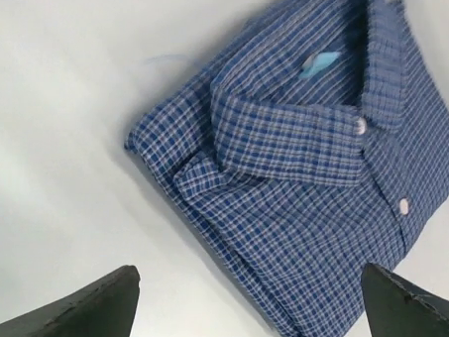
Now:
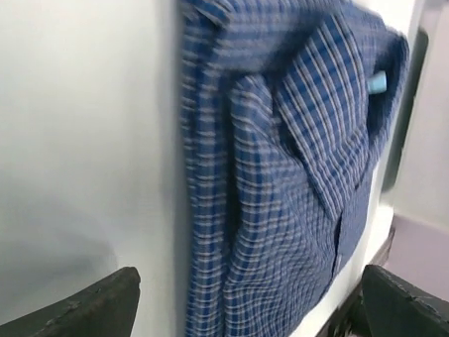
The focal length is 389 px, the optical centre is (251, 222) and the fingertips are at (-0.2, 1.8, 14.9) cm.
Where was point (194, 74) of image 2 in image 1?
[156, 184]
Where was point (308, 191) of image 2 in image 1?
[302, 186]
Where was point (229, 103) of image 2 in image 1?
[179, 193]
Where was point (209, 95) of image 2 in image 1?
[167, 191]
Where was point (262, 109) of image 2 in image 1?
[205, 178]
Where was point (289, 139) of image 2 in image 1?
[245, 175]
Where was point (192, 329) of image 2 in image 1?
[266, 316]
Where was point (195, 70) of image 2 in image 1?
[156, 181]
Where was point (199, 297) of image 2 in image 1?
[251, 297]
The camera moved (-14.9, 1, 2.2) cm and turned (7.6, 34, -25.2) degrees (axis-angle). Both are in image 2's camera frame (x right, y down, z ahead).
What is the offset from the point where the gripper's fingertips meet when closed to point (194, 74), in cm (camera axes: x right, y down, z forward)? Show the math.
Match in image 1: (156, 184)
Lens distortion: small
Corrected for the turn = (156, 184) rotated by (-7.6, -34, 25.2) degrees = (-132, 115)
Shift in x = -132 - 194 = -326 px
Pixels from centre = -132 - 251 = -383 px
Depth = (focal length × move right - pixels from centre × move ahead) / shift = (389 × (-14.9) - (-383) × 2.2) / (-326) = (-5796.1 - (-842.6)) / (-326) = -4953.5 / (-326) = 15.2 cm
Right of the camera = (x - centre x) × depth / focal length = (194 - 251) × 15.2 / 389 = -2.2 cm
Down from the camera = (y - centre y) × depth / focal length = (74 - 222) × 15.2 / 389 = -5.8 cm
Offset = (right, down, depth) - fingertips = (-2.2, -5.8, 15.2) - (-0.2, 1.8, 14.9) = (-2.0, -7.6, 0.3) cm
Would closing now pinch that exact spot? no
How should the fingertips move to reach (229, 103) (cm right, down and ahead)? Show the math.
Match in image 1: (179, 193)
Lens distortion: small
Corrected for the turn = (179, 193) rotated by (-7.6, -34, 25.2) degrees = (-101, 143)
Shift in x = -101 - 229 = -330 px
Pixels from centre = -101 - 251 = -352 px
Depth = (focal length × move right - pixels from centre × move ahead) / shift = (389 × (-14.9) - (-352) × 2.2) / (-330) = (-5796.1 - (-774.4)) / (-330) = -5021.7 / (-330) = 15.2 cm
Right of the camera = (x - centre x) × depth / focal length = (229 - 251) × 15.2 / 389 = -0.9 cm
Down from the camera = (y - centre y) × depth / focal length = (103 - 222) × 15.2 / 389 = -4.6 cm
Offset = (right, down, depth) - fingertips = (-0.9, -4.6, 15.2) - (-0.2, 1.8, 14.9) = (-0.7, -6.4, 0.3) cm
Would closing now pinch that exact spot? no
